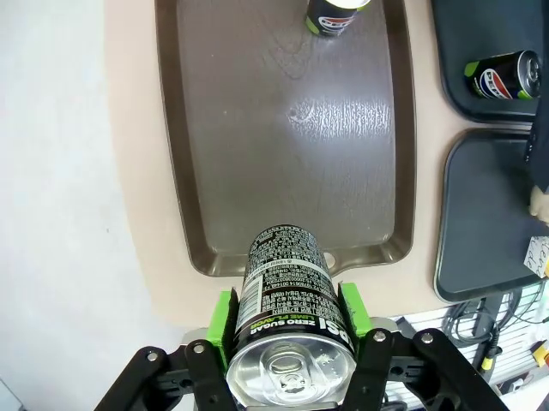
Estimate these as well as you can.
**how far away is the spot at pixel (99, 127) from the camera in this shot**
about 39.6 centimeters

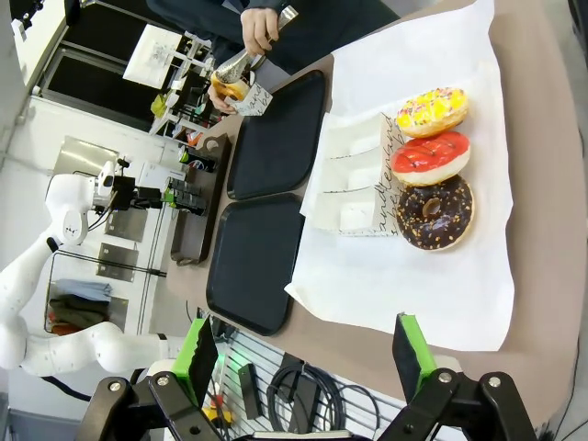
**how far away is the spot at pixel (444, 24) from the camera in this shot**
about 37.9 centimeters

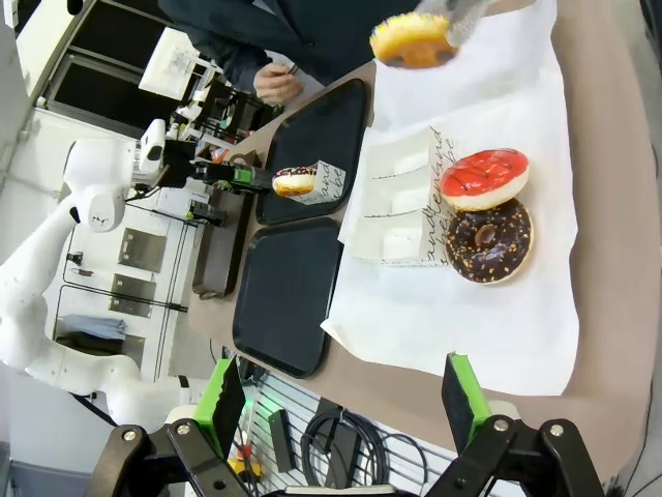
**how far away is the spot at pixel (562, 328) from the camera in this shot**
about 28.3 centimeters

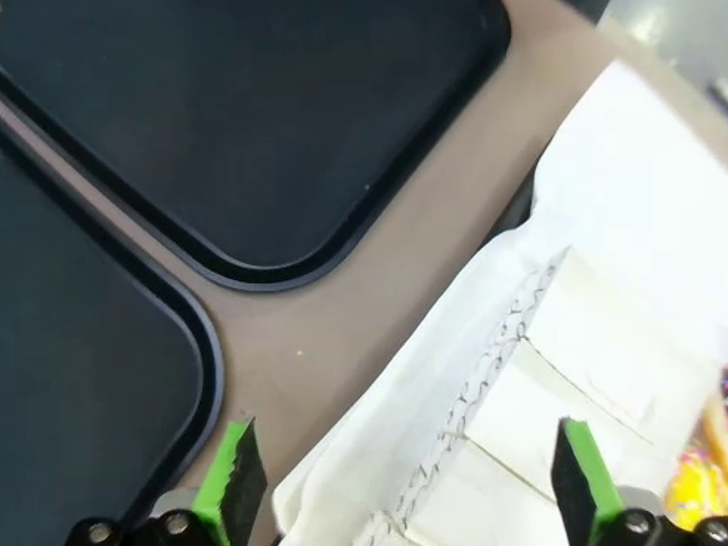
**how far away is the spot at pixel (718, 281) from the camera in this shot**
about 29.1 centimeters

